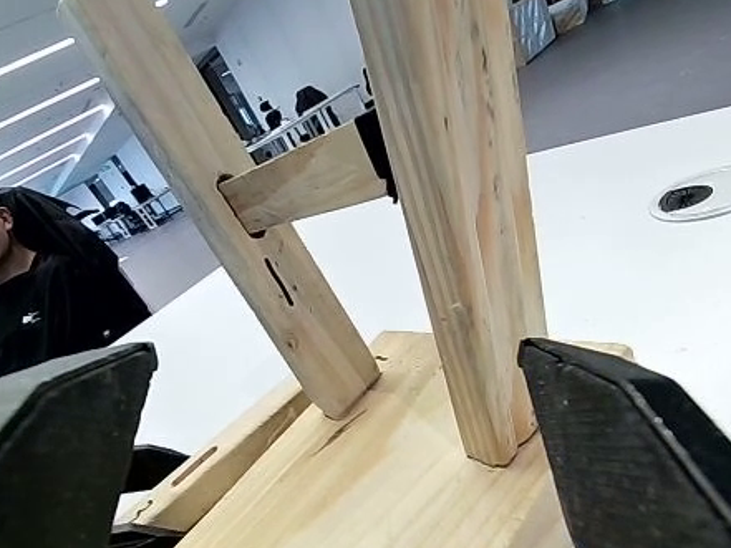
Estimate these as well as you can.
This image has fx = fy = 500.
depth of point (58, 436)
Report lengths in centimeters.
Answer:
6
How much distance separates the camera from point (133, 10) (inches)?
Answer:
8
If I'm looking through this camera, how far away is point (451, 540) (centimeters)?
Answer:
14
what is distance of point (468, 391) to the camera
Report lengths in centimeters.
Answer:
14
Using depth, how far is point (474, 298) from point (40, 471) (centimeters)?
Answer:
9
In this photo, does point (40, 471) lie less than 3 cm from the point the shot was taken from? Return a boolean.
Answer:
false
